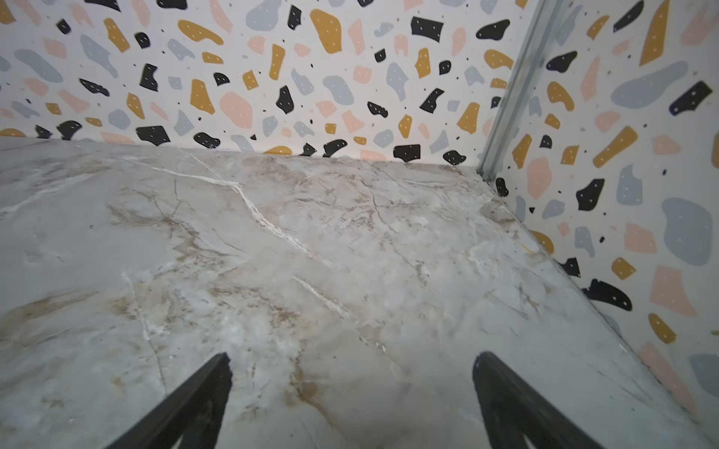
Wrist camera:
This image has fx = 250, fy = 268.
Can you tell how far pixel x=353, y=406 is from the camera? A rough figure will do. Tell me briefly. It's 0.17 m away.
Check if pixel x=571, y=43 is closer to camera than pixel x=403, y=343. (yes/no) No
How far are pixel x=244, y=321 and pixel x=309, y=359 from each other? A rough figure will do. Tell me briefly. approx 0.06 m
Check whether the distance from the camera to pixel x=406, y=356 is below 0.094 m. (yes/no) No
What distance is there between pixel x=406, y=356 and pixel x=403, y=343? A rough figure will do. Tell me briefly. My estimate is 0.01 m.
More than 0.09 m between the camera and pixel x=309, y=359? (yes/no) Yes
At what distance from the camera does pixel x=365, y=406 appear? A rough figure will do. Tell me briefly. Looks like 0.17 m.
